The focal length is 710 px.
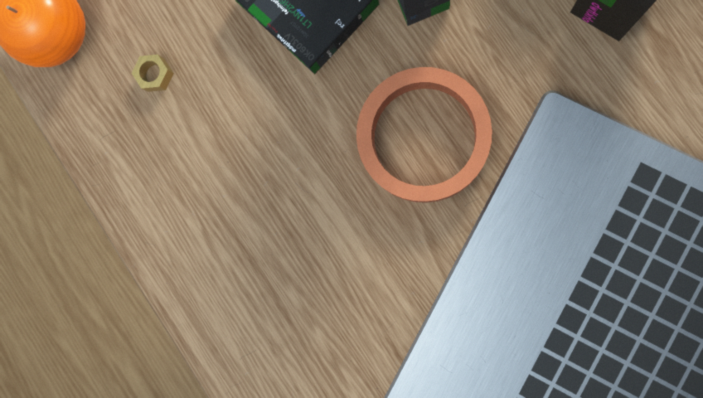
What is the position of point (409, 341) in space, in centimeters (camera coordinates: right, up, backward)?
(4.3, -10.7, -53.0)

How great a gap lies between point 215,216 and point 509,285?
23.0cm

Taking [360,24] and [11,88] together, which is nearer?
[360,24]

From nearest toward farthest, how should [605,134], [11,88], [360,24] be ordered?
[605,134] < [360,24] < [11,88]

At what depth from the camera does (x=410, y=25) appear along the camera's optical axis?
54.2 centimetres

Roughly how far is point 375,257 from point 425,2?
0.625 ft

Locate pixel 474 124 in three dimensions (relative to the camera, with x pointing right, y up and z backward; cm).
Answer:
(9.0, 5.4, -51.9)

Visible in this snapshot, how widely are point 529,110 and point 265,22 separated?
208mm

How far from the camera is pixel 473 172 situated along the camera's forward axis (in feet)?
1.662

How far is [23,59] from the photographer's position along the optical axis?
53.5 centimetres

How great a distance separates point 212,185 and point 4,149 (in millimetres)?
995

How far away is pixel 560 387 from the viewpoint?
0.503 m

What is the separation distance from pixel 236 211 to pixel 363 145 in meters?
0.115

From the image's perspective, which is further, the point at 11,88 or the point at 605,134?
the point at 11,88

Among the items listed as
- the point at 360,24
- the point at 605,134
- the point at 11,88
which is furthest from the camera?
the point at 11,88

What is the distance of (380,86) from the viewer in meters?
0.518

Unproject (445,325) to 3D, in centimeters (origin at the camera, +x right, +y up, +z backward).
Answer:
(6.9, -9.2, -51.6)

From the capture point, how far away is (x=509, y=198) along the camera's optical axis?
51.4cm

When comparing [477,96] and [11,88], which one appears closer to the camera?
[477,96]

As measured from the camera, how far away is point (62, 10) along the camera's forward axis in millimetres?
528

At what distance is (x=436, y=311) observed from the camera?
1.696 ft

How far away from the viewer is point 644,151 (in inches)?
19.84

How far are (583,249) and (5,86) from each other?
1.238 m
